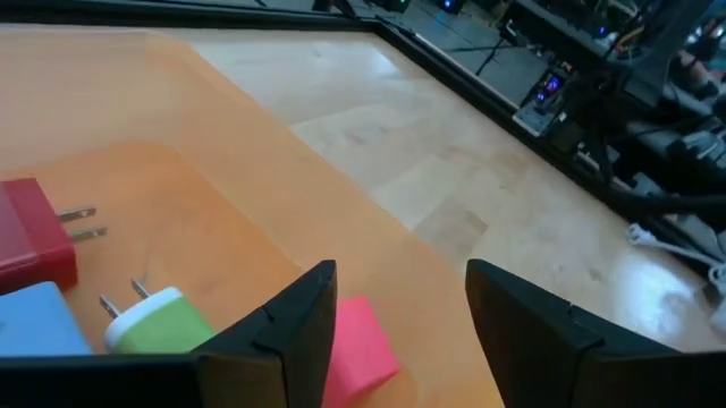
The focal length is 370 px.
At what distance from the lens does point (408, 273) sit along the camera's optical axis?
0.853ft

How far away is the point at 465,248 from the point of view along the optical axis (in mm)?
311

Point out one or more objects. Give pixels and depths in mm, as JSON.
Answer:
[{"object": "green adapter", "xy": [160, 323], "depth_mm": 136}, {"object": "pink adapter", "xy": [357, 345], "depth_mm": 161}]

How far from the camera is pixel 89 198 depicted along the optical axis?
0.631 feet

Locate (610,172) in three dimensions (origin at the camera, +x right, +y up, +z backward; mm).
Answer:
(375, 54, -558)

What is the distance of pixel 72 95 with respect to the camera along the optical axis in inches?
9.25

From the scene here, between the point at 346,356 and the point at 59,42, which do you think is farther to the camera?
the point at 59,42

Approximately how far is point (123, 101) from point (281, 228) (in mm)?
144

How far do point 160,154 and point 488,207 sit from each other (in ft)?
0.975

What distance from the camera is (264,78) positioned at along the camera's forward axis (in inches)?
14.24

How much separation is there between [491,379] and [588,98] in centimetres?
46.5

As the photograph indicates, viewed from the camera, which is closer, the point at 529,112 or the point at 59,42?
the point at 59,42

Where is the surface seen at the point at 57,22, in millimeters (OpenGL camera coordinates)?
(-237, 143, -280)

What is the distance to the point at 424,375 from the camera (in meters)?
0.207

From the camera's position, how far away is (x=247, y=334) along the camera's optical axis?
6.4cm

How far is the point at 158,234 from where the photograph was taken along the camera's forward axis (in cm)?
19.6

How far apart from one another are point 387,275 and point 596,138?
479 millimetres

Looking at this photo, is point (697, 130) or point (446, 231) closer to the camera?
point (446, 231)
